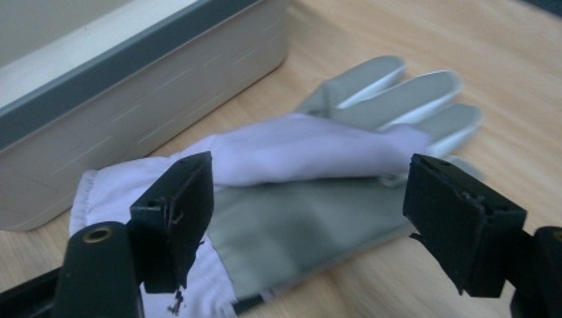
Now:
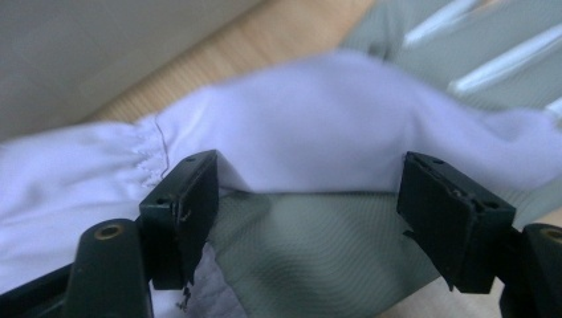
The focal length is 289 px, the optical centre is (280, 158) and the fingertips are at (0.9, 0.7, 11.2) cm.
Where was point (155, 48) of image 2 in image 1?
[183, 116]
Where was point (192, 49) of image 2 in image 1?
[206, 116]
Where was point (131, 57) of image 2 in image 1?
[168, 122]
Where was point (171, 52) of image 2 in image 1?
[193, 118]
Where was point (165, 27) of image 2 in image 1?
[189, 104]
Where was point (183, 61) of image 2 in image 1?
[200, 123]
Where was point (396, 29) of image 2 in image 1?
[334, 100]
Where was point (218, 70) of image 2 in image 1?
[221, 127]
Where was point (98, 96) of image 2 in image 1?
[148, 147]
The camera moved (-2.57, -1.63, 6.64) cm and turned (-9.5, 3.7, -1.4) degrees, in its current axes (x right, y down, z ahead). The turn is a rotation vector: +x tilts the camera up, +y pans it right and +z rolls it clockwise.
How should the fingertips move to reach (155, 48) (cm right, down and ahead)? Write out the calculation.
Match in image 1: (183, 116)
Lens distortion: small
Without the rotation = (183, 116) rotated by (9.5, -3.7, 1.4) degrees = (159, 61)
Shift in y = 61 − 48 = 13 px
Pixels from centre = 61 − 158 = -97 px
Depth = (focal length × move down − pixels from centre × move ahead) / shift = (289 × (-1.63) − (-97) × 6.64) / 13 = (-471.07 − (-644.08)) / 13 = 173.01 / 13 = 13.3 cm
Right of the camera = (x − centre x) × depth / focal length = (155 − 280) × 13.3 / 289 = -5.8 cm
Down from the camera = (y − centre y) × depth / focal length = (48 − 158) × 13.3 / 289 = -5.1 cm
From the fingertips = (right, down, depth) − fingertips = (-5.8, -5.1, 13.3) − (0.9, 0.7, 11.2) = (-6.7, -5.8, 2.1) cm
Between the fingers? no
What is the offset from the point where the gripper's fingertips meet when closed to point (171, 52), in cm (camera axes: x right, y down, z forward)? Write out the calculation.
Match in image 1: (193, 118)
Lens distortion: small
Without the rotation = (193, 118) rotated by (9.5, -3.7, 1.4) degrees = (170, 63)
Shift in y = 63 − 52 = 11 px
Pixels from centre = 63 − 158 = -95 px
Depth = (focal length × move down − pixels from centre × move ahead) / shift = (289 × (-1.63) − (-95) × 6.64) / 11 = (-471.07 − (-630.8)) / 11 = 159.73 / 11 = 14.5 cm
Right of the camera = (x − centre x) × depth / focal length = (171 − 280) × 14.5 / 289 = -5.5 cm
Down from the camera = (y − centre y) × depth / focal length = (52 − 158) × 14.5 / 289 = -5.3 cm
From the fingertips = (right, down, depth) − fingertips = (-5.5, -5.3, 14.5) − (0.9, 0.7, 11.2) = (-6.4, -6.0, 3.3) cm
Between the fingers? no
